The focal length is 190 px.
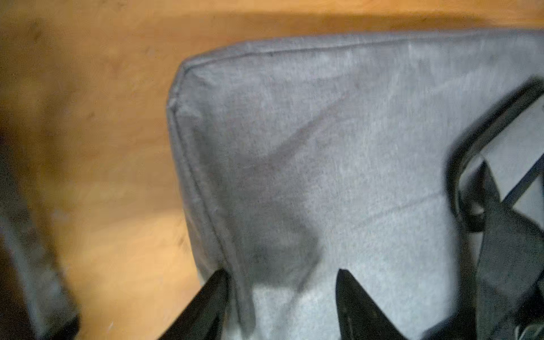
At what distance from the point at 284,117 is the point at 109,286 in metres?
0.155

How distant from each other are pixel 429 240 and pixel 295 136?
123 mm

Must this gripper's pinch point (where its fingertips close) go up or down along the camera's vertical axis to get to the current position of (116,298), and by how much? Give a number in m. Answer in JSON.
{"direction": "down", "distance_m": 0.031}

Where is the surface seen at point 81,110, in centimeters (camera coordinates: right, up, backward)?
(-12.8, 3.7, -12.6)

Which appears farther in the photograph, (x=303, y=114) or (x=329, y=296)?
(x=329, y=296)

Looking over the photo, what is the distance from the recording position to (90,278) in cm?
12.4

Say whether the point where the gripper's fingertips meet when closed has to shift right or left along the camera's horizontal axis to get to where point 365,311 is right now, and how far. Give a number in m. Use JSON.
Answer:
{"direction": "right", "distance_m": 0.032}

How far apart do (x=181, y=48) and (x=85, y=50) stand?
6.1 cm

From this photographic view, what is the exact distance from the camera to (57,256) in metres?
0.120

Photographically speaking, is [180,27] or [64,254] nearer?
[64,254]

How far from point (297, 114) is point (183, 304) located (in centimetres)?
15.0

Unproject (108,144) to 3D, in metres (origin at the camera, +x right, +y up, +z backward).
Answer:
(-0.113, 0.016, -0.130)

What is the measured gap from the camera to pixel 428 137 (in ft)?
0.439

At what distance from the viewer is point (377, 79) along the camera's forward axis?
0.124 m

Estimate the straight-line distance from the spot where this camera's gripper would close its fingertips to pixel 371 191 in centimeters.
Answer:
8.0

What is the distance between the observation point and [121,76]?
0.134 meters

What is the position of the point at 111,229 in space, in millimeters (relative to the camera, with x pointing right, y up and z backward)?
(-109, -38, -128)

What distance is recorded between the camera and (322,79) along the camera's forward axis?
0.118 metres

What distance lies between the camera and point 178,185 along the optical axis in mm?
140

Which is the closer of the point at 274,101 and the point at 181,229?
the point at 274,101

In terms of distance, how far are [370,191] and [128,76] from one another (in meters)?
0.183

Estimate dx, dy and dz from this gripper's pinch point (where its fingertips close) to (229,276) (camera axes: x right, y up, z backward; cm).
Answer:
(-2.9, -1.7, -3.3)

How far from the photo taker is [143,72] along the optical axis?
13.7 centimetres

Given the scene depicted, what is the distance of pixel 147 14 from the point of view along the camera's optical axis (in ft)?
0.459

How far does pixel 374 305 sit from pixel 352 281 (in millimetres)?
12
